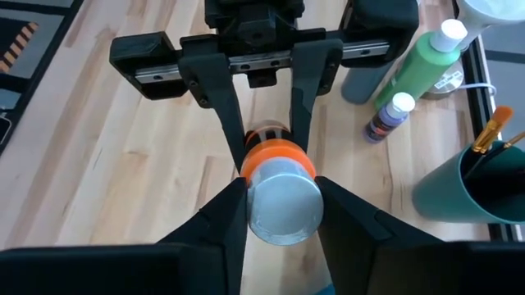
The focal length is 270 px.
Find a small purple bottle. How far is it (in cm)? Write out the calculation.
Pixel: (390, 115)
Edge pixels: (380, 109), (397, 126)
Size in pixels = √((397 - 380)² + (126 - 109)²) = 24 px
Real size ≈ 3.2 cm
Distance from the camera = focal length · real size / size in pixels = 270 · 3.2 / 24 = 36.0 cm
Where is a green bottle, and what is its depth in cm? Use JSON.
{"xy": [435, 52], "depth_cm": 29.9}
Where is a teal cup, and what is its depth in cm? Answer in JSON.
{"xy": [444, 201], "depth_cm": 29.6}
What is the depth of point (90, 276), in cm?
3.4
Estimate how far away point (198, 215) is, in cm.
7.2
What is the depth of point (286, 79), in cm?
45.5
